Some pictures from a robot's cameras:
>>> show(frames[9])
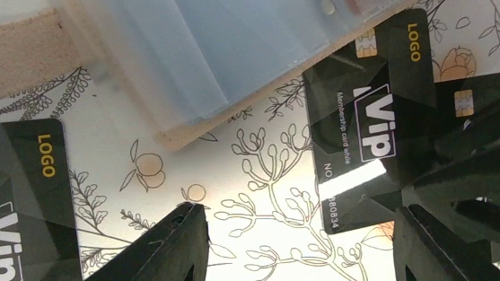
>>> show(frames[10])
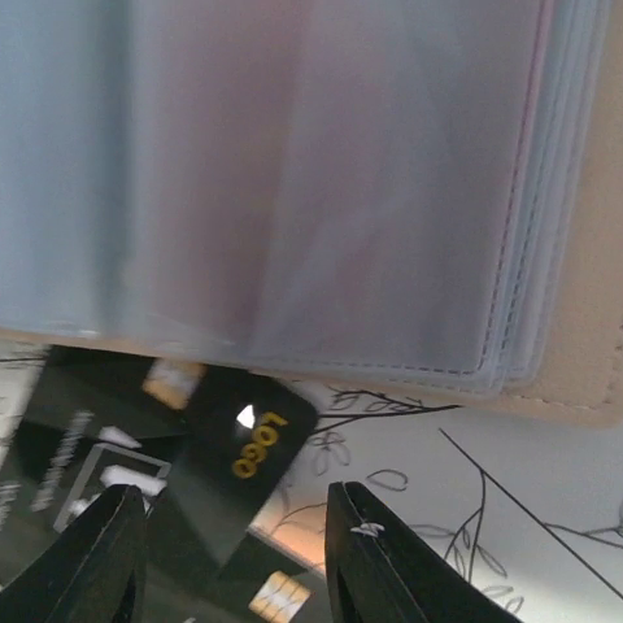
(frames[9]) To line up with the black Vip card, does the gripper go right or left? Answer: right
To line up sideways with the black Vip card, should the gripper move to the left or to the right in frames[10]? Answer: left
